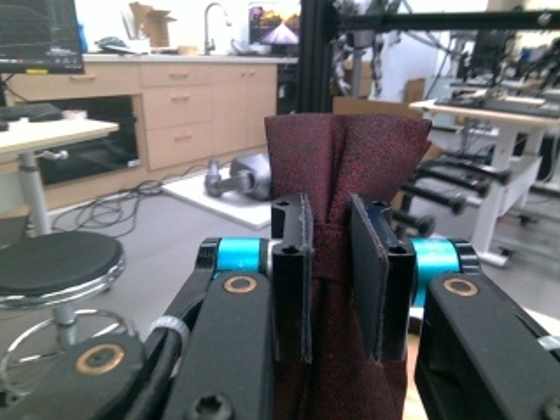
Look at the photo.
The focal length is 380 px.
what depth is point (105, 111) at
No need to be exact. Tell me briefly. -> Point (105, 111) has a depth from the camera of 229 cm.
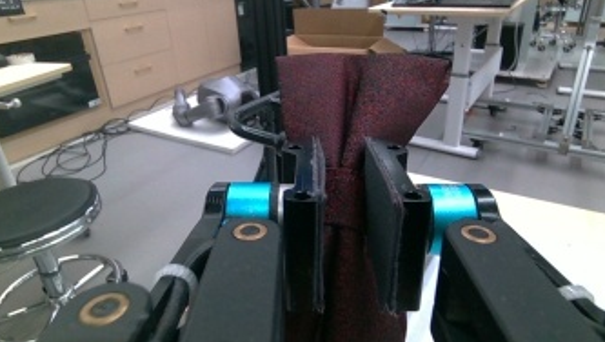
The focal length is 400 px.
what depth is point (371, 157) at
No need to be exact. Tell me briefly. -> Point (371, 157) has a depth from the camera of 10 cm.
